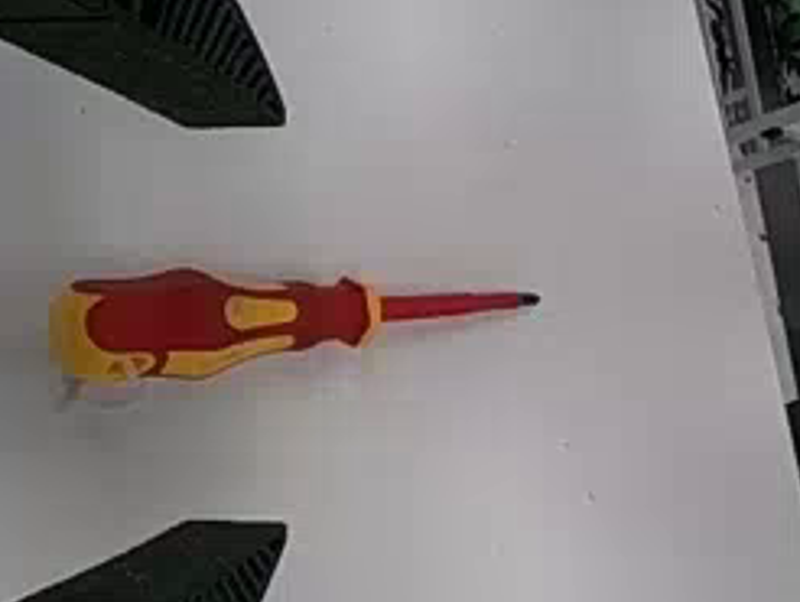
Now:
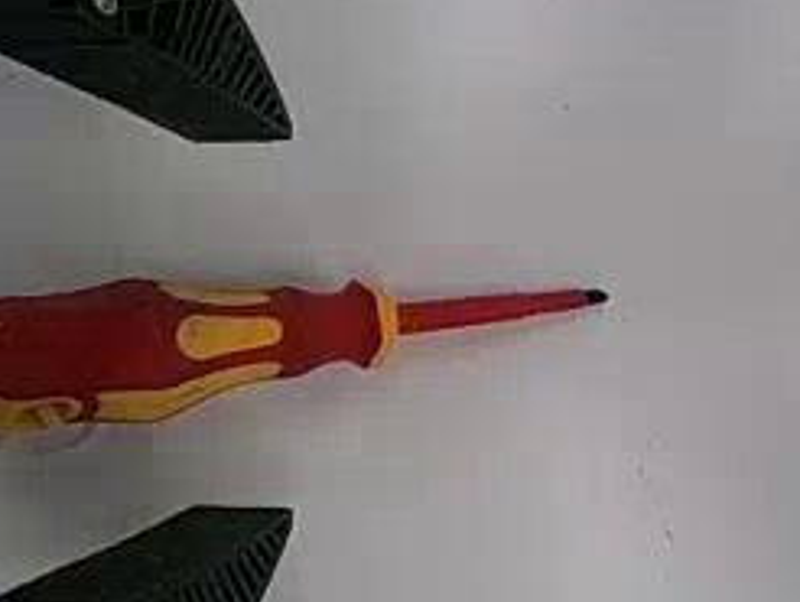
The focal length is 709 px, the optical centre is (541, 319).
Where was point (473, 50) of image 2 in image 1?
[432, 96]
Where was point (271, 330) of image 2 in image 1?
[289, 310]
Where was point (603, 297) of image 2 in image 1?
[535, 300]
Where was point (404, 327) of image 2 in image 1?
[385, 315]
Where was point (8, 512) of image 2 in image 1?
[81, 451]
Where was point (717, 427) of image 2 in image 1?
[630, 411]
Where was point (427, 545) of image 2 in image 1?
[400, 494]
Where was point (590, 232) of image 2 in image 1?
[526, 246]
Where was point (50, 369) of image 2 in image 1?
[136, 331]
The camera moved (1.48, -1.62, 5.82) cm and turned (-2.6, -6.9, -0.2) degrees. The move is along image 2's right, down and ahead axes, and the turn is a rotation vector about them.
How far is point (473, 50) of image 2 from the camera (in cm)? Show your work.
In image 1: (432, 96)
Lens distortion: small
Corrected for the turn = (432, 96) rotated by (2.6, 6.9, 0.2) degrees = (518, 63)
Shift in x = 518 - 473 = 45 px
Pixels from centre = 518 - 541 = -23 px
Depth = (focal length * move right - pixels from centre * move ahead) / shift = (709 * 1.48 - (-23) * 5.82) / 45 = (1049.32 - (-133.86)) / 45 = 1183.18 / 45 = 26.3 cm
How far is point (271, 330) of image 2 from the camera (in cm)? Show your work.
In image 1: (289, 310)
Lens distortion: small
Corrected for the turn = (289, 310) rotated by (2.6, 6.9, 0.2) degrees = (381, 278)
Shift in x = 381 - 271 = 110 px
Pixels from centre = 381 - 541 = -160 px
Depth = (focal length * move right - pixels from centre * move ahead) / shift = (709 * 1.48 - (-160) * 5.82) / 110 = (1049.32 - (-931.2)) / 110 = 1980.52 / 110 = 18.0 cm
